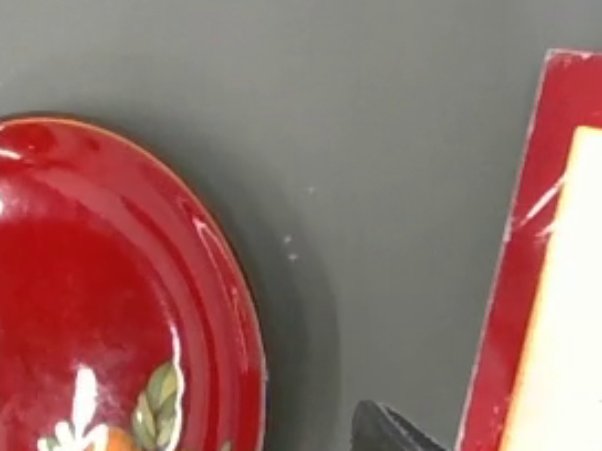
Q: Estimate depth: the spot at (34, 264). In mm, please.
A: It's about 254 millimetres away.
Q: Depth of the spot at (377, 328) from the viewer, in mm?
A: Looks like 229 millimetres.
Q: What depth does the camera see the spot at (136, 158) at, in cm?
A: The depth is 23.6 centimetres.
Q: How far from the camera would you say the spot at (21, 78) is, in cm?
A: Roughly 27.5 centimetres.
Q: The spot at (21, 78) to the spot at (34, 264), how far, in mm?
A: It's about 64 millimetres.
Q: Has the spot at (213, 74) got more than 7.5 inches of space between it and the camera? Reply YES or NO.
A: YES
